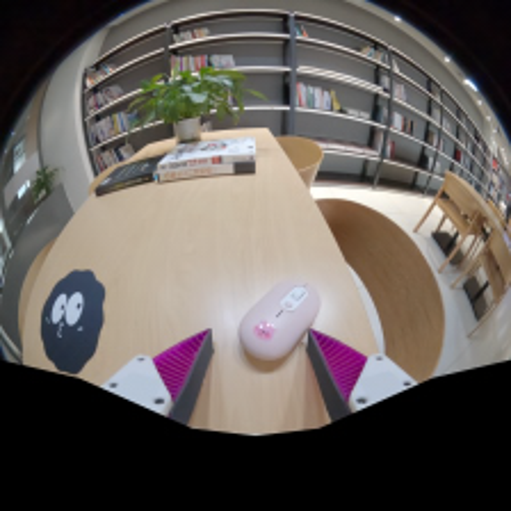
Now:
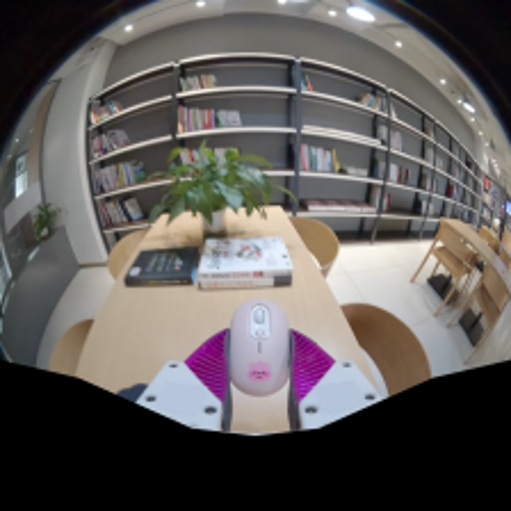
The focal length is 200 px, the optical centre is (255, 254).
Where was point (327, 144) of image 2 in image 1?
[325, 85]
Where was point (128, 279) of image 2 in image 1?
[98, 189]
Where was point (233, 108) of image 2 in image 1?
[227, 53]
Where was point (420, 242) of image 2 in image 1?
[426, 198]
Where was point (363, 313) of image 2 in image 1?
[347, 212]
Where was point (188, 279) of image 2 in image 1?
[149, 175]
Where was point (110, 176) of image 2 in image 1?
[105, 127]
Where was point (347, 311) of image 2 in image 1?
[325, 207]
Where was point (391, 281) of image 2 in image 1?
hidden
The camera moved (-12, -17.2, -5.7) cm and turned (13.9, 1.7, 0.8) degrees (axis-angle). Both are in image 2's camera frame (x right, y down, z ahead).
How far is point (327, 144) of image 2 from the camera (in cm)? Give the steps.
Same point in image 1: (325, 85)
Lens distortion: too large to triangulate
Estimated depth ~ 186.4 cm
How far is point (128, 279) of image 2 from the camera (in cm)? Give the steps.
Same point in image 1: (98, 189)
Lens distortion: too large to triangulate
Estimated depth ~ 54.6 cm
